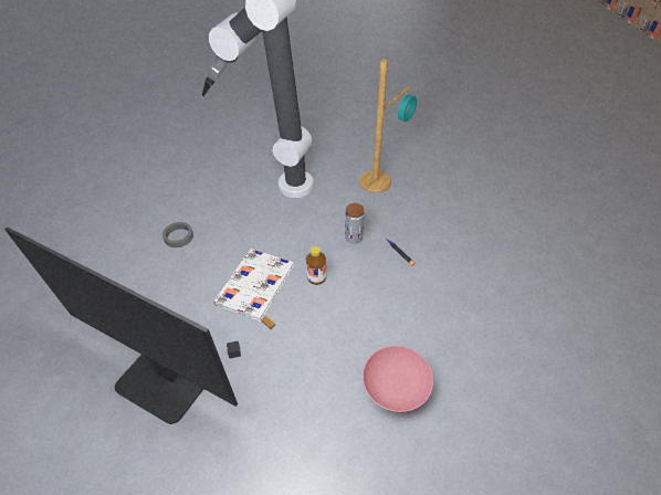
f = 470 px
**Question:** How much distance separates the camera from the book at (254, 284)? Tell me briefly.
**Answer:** Maybe 1.51 meters.

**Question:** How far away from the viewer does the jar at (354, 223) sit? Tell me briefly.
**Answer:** Roughly 1.56 meters from the viewpoint.

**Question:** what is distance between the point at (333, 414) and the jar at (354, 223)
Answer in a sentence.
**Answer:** It comes to 0.61 meters.

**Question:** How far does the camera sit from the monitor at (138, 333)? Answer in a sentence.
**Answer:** That's 1.09 meters.

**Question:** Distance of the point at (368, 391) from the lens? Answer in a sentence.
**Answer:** I'd estimate 1.25 meters.

